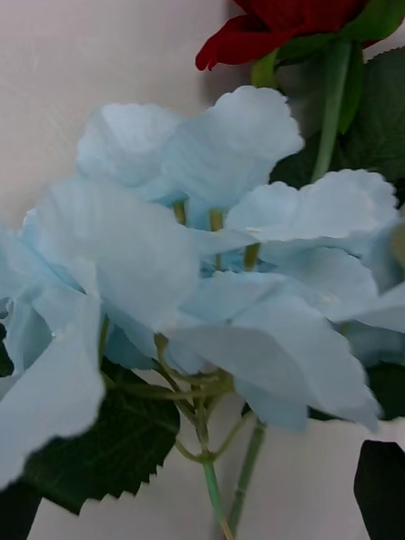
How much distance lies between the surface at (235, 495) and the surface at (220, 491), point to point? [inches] Roughly 0.3 in
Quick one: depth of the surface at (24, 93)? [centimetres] Roughly 13.6 cm
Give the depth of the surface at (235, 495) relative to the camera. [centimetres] Roughly 17.2 cm
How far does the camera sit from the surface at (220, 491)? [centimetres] Roughly 17.0 cm
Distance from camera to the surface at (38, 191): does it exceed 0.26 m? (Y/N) N
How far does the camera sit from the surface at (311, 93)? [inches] Roughly 6.2 in
